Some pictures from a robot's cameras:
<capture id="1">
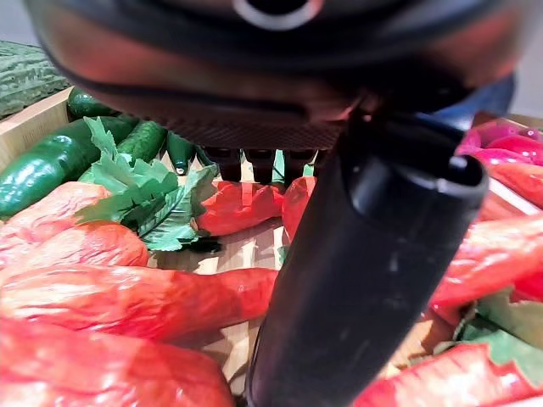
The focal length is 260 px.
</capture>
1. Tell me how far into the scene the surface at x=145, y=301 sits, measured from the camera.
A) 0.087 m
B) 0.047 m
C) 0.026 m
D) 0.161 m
A
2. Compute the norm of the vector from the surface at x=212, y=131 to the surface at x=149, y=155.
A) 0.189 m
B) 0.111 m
A
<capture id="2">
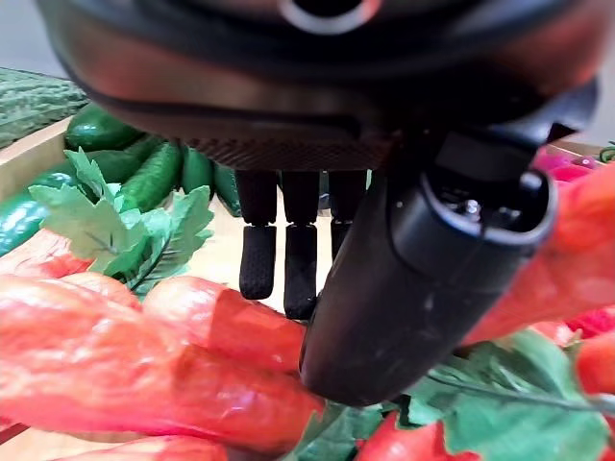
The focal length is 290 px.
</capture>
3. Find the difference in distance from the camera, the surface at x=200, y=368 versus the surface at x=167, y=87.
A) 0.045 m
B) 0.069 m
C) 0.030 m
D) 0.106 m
C
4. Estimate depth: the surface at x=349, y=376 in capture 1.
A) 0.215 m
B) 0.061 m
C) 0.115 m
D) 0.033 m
B
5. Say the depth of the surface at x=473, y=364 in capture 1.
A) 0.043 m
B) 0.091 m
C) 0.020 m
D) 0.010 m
B
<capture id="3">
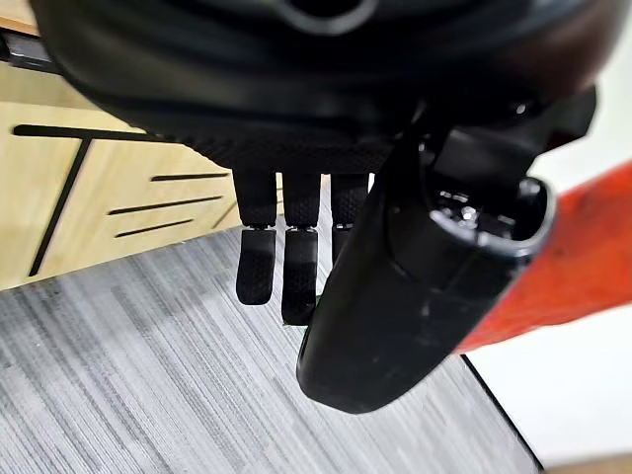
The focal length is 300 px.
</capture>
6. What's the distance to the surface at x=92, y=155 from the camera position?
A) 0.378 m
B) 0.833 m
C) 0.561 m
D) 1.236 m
A
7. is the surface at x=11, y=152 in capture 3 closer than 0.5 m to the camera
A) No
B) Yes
B
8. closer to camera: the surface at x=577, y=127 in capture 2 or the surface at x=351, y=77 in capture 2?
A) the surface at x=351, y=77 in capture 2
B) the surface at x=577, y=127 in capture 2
A
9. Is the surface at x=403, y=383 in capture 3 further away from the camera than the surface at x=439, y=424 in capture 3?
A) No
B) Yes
A
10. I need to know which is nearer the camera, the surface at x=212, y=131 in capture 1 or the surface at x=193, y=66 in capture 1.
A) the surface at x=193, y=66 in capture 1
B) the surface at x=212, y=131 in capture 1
A
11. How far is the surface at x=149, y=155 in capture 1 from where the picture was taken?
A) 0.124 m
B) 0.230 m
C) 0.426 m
B
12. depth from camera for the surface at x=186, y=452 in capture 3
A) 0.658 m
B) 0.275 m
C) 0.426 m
A
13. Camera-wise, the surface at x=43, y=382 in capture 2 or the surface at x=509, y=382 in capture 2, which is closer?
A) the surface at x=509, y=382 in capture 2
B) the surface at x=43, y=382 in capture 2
B
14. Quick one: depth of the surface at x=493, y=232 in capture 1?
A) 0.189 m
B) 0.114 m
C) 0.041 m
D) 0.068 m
B
